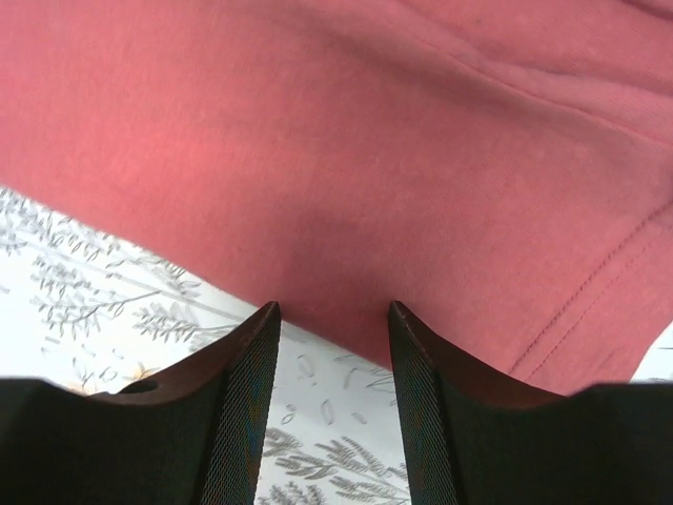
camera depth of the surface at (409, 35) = 12 centimetres.
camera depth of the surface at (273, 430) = 19 centimetres.
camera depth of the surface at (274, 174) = 14 centimetres.
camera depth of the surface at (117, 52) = 13 centimetres.
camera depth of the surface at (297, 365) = 17 centimetres.
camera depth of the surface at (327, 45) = 12 centimetres.
